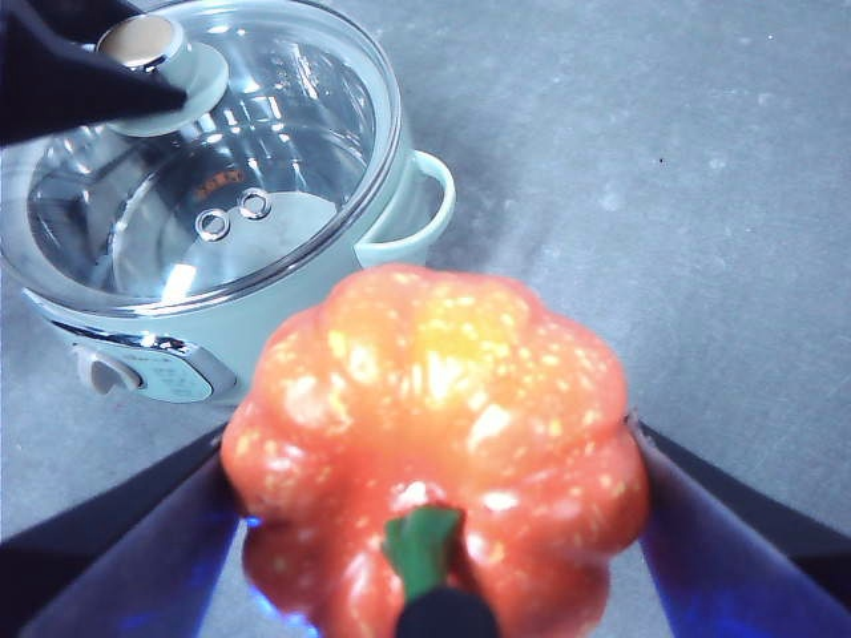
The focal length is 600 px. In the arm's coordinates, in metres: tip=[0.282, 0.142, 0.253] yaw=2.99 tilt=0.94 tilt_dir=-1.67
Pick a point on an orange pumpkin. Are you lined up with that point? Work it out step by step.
Orange pumpkin: pixel (432, 439)
Spot straight below the gripper: (435, 432)
Offset right in the picture ≈ 0.002 m
Offset up in the picture ≈ -0.018 m
Picture right, in the arm's axes = (cos(yaw), sin(yaw)) = (cos(2.99), sin(2.99)) = (-0.989, 0.151)
Picture up, in the arm's axes = (-sin(yaw), cos(yaw)) = (-0.151, -0.989)
Move = offset right × picture right + offset up × picture up = 0.002 × (-0.989, 0.151) + (-0.018) × (-0.151, -0.989) = (0.001, 0.018) m
New position = tip + move = (0.282, 0.142) + (0.001, 0.018) = (0.283, 0.160) m
Length of the move = √(0.001² + 0.018²) = 0.018 m
Lined up (within 0.02 m)? 0.018 < 0.02, so yes
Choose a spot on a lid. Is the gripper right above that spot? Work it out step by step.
Lid: pixel (267, 160)
Spot straight below the gripper: (435, 432)
Offset right in the picture ≈ -0.142 m
Offset up in the picture ≈ 0.296 m
Picture right, in the arm's axes = (cos(yaw), sin(yaw)) = (cos(2.99), sin(2.99)) = (-0.989, 0.151)
Picture up, in the arm's axes = (-sin(yaw), cos(yaw)) = (-0.151, -0.989)
Move = offset right × picture right + offset up × picture up = -0.142 × (-0.989, 0.151) + 0.296 × (-0.151, -0.989) = (0.096, -0.314) m
New position = tip + move = (0.282, 0.142) + (0.096, -0.314) = (0.378, -0.172) m
Length of the move = √(0.096² + (-0.314)²) = 0.328 m
Lined up (within 0.02 m)? 0.328 ≥ 0.02, so no
